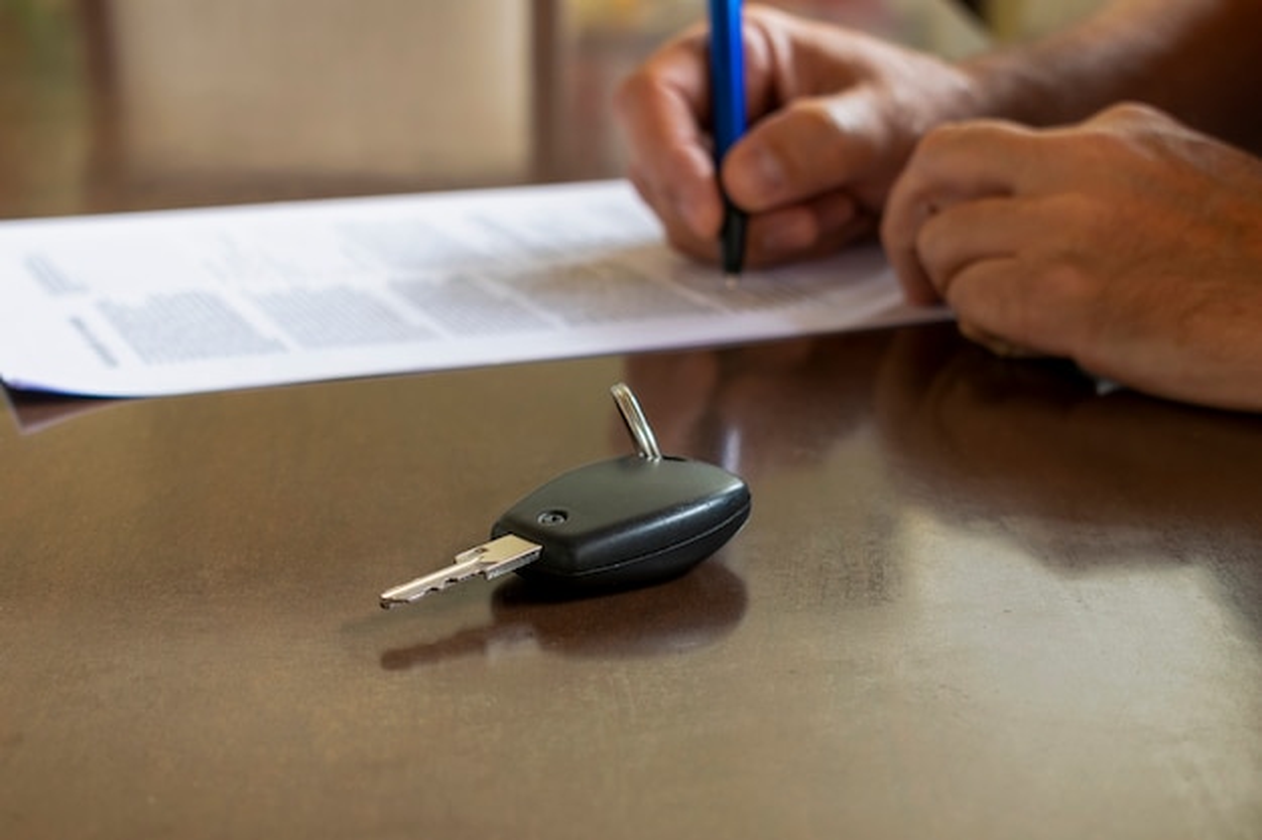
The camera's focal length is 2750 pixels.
> How far away from the viewer does the car key sit? (in centimeters) Format: JSON
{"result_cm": 59.0}
> How far away from the viewer does point (938, 716) sit? (in centimeters) Format: JSON
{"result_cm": 55.1}
> How far away from the viewer does the key ring sit? (in centimeters) Format: JSON
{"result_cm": 62.6}
> How far away from the viewer does the metal key blade sit? (in centimeters) Format: JSON
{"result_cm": 58.7}
